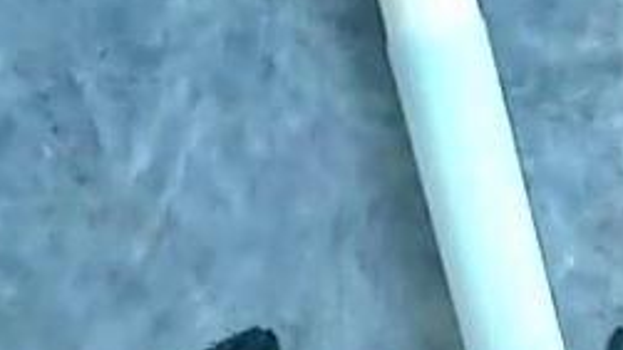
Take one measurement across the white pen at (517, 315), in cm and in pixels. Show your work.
Actual size ≈ 1.2 cm
Edge pixels: (461, 331), (554, 306)
Apparent size = sqrt((554 - 461)^2 + (331 - 306)^2) = 96 px
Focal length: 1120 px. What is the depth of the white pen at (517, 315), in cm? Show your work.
Depth = focal length * actual size / apparent size = 1120 * 1.2 / 96 = 14.0 cm
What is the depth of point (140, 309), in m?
0.142
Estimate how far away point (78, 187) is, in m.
0.139
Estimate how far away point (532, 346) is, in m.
0.134
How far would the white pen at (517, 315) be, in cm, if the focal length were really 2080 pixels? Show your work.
Depth = focal length * actual size / apparent size = 2080 * 1.2 / 96 = 26.0 cm
